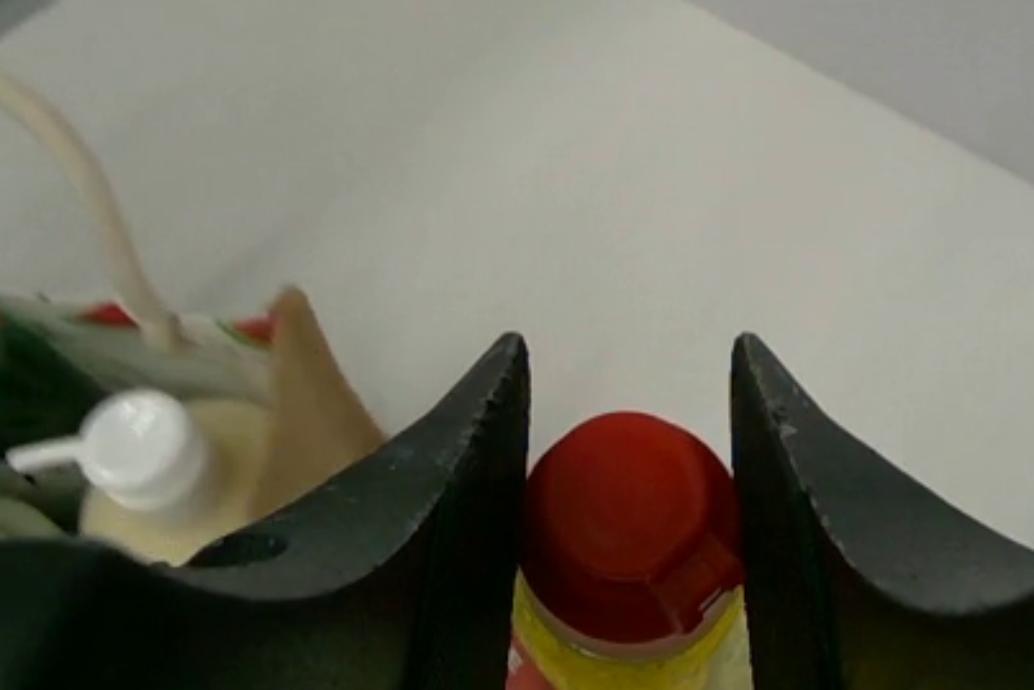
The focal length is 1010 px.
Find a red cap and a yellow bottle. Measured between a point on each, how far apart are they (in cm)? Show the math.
Red cap: at (632, 555), depth ≈ 11.4 cm
Yellow bottle: at (632, 683), depth ≈ 13.0 cm
Offset across the image ≈ 2.2 cm
Depth offset = 13.0 − 11.4 = 1.6 cm
Total distance = √(offset across the image² + depth offset²) = √(2.2² + 1.6²) = 2.7 cm
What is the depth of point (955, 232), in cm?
53.6
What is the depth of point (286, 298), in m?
0.33
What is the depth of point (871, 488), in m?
0.09
